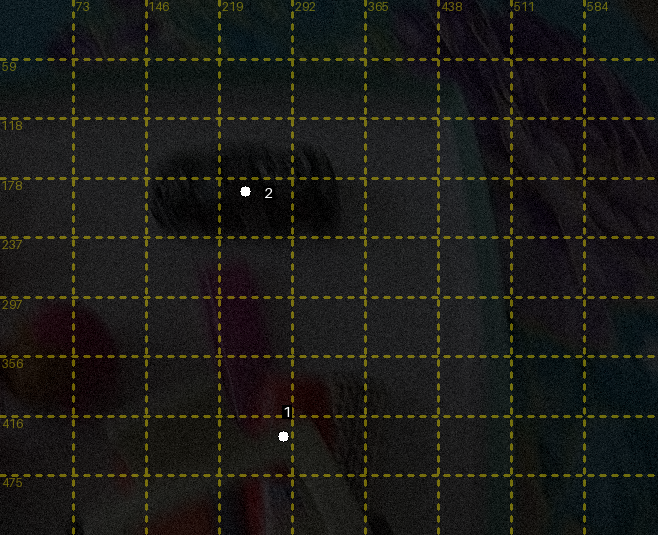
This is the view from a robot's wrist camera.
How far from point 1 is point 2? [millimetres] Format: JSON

{"value_mm": 113}

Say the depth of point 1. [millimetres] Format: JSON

{"value_mm": 100}

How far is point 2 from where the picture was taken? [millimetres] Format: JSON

{"value_mm": 193}

